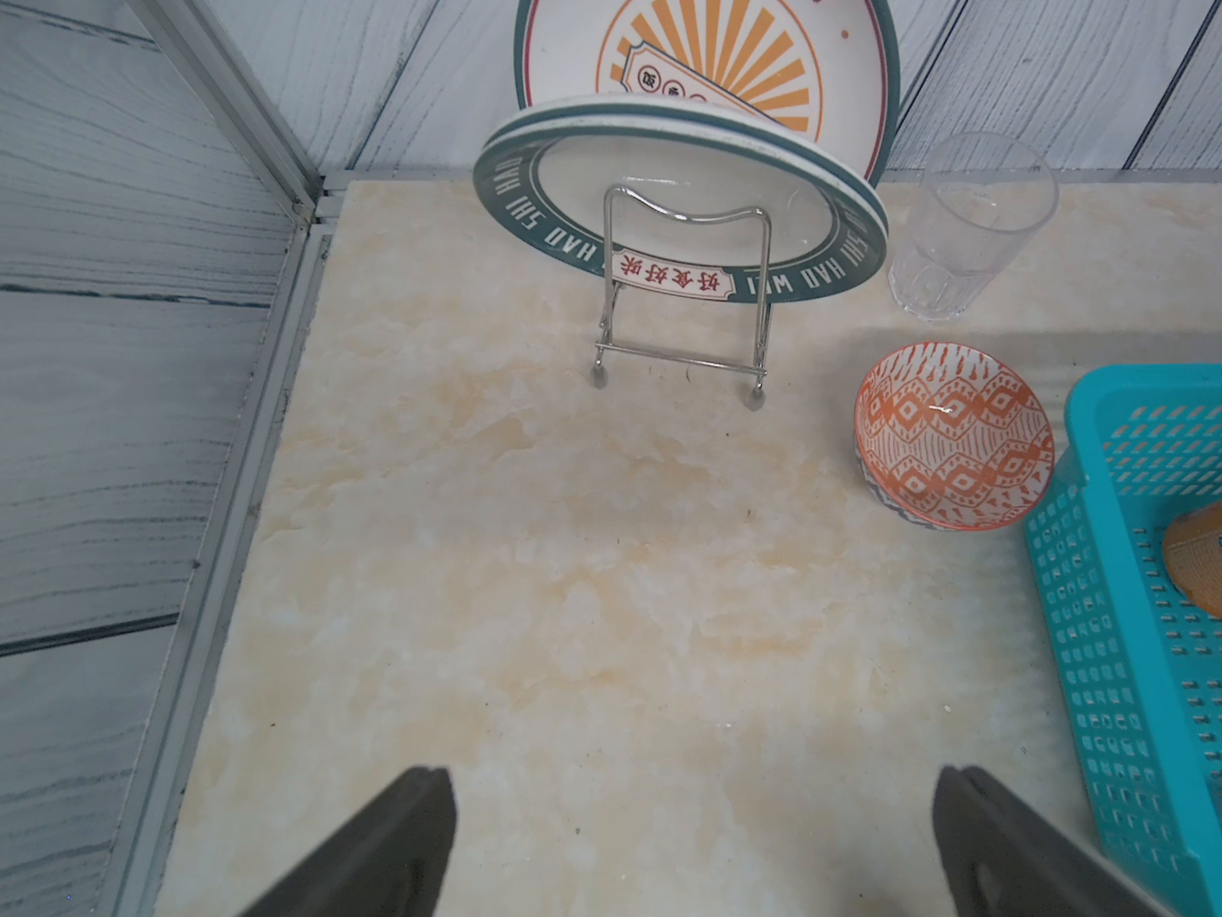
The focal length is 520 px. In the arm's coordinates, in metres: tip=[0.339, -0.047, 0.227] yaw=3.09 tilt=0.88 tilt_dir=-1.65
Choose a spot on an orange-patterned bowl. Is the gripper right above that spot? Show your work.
Orange-patterned bowl: pixel (952, 435)
Where the gripper would land: (664, 746)
Offset right in the image ≈ 0.189 m
Offset up in the image ≈ 0.177 m
Image right, in the arm's axes = (cos(yaw), sin(yaw)) = (cos(3.09), sin(3.09)) = (-0.999, 0.052)
Image up, in the arm's axes = (-sin(yaw), cos(yaw)) = (-0.052, -0.999)
Move = offset right × image right + offset up × image up = 0.189 × (-0.999, 0.052) + 0.177 × (-0.052, -0.999) = (-0.198, -0.167) m
Goal = tip + move = (0.339, -0.047) + (-0.198, -0.167) = (0.141, -0.214) m
Length of the move = √((-0.198)² + (-0.167)²) = 0.259 m
Lined up (within 0.02 m)? 0.259 ≥ 0.02, so no
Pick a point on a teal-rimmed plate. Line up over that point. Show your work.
Teal-rimmed plate: pixel (527, 208)
Where the gripper would land: (664, 746)
Offset right in the image ≈ -0.076 m
Offset up in the image ≈ 0.242 m
Image right, in the arm's axes = (cos(yaw), sin(yaw)) = (cos(3.09), sin(3.09)) = (-0.999, 0.052)
Image up, in the arm's axes = (-sin(yaw), cos(yaw)) = (-0.052, -0.999)
Move = offset right × image right + offset up × image up = -0.076 × (-0.999, 0.052) + 0.242 × (-0.052, -0.999) = (0.063, -0.246) m
Goal = tip + move = (0.339, -0.047) + (0.063, -0.246) = (0.402, -0.293) m
Length of the move = √(0.063² + (-0.246)²) = 0.254 m
Lined up already (within 0.02 m)? 0.254 ≥ 0.02, so no
